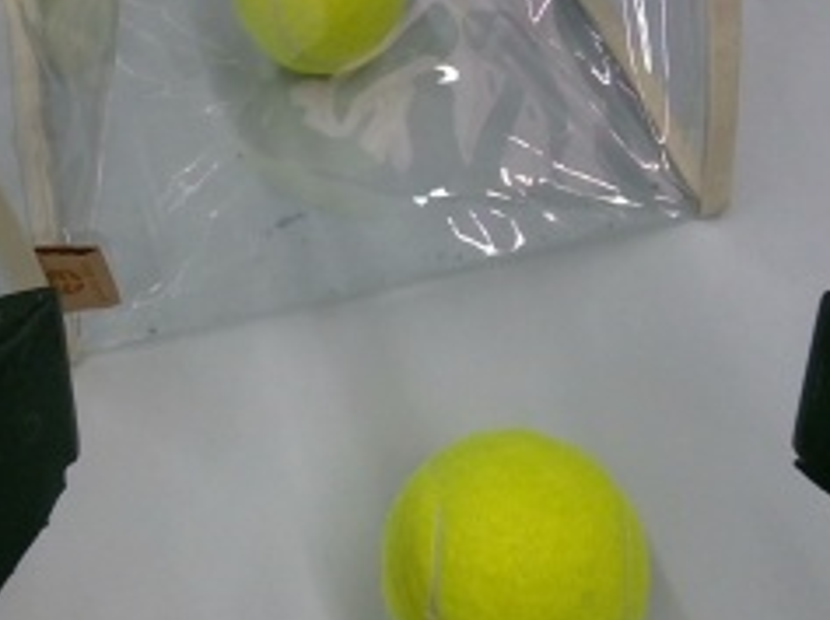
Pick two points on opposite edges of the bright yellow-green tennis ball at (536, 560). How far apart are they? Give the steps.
Physical span ≈ 6.3 cm
Opposite edges: (383, 560), (646, 560)
Span in the image = 646 - 383 = 263 px
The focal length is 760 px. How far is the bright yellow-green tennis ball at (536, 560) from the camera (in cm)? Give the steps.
Distance = focal length · physical span / span in the image = 760 · 6.3 / 263 = 18.2 cm
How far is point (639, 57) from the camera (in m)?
0.32
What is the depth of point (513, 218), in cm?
28.7
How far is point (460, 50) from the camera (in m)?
0.33
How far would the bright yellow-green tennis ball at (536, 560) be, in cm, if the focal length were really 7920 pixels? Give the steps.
Distance = focal length · physical span / span in the image = 7920 · 6.3 / 263 = 189.7 cm
